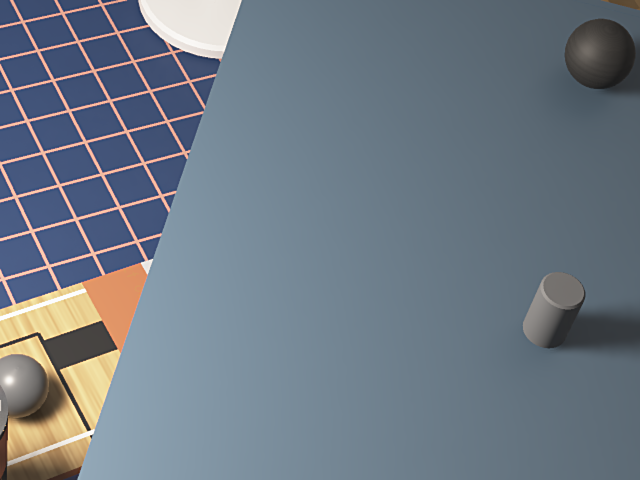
### How far back from the lens is the cylinder at x=553, y=309?
A. 38 cm
B. 159 cm
C. 77 cm
D. 328 cm
C

### What is the direct line distance between the cylinder at x=553, y=309 and point x=201, y=44?
A. 93 cm
B. 52 cm
B

### Is the ball at x=600, y=53 less than 180 cm away from where the picture was taken?
A. No
B. Yes
B

### Depth reading at point x=201, y=44?
A. 214 cm
B. 122 cm
C. 70 cm
D. 40 cm
B

### how much deeper in the frame is point x=107, y=182 than point x=552, y=222
A. 17 cm
B. 29 cm
C. 10 cm
D. 6 cm
B

### What depth does the camera see point x=154, y=12 at?
A. 37 cm
B. 226 cm
C. 67 cm
D. 123 cm
D

### Could you estimate how far point x=47, y=342 is from the camera?
A. 228 cm
B. 105 cm
B

